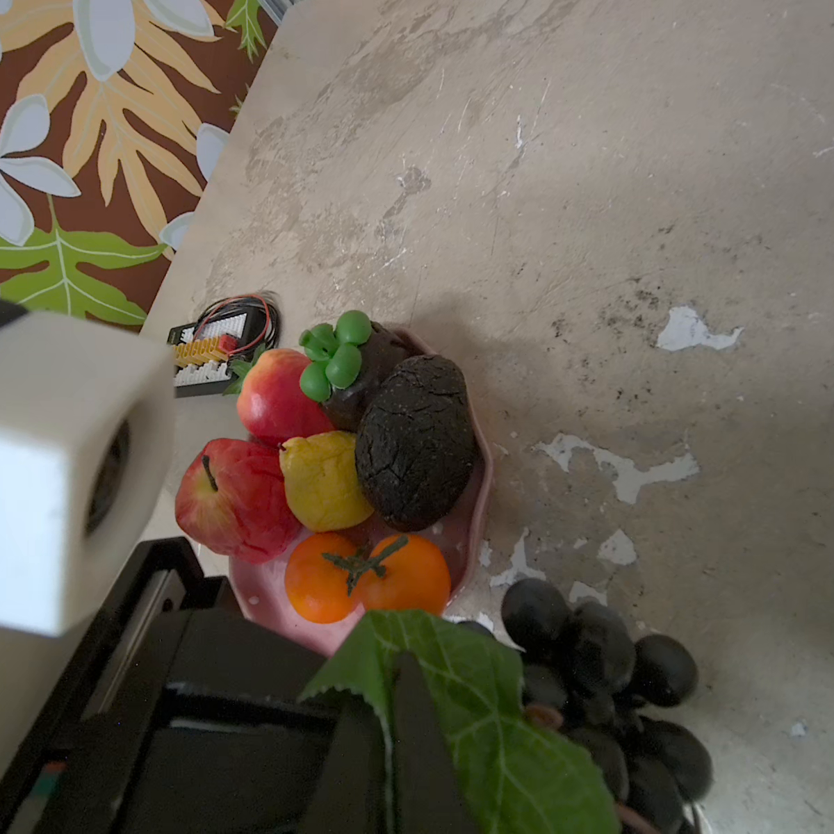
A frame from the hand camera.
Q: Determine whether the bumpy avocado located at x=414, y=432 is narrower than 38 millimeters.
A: no
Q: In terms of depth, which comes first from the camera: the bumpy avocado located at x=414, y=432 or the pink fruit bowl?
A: the bumpy avocado
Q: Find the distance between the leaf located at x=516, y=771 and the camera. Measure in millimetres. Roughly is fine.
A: 84 millimeters
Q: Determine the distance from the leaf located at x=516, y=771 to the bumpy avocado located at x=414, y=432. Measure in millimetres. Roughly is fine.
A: 136 millimeters
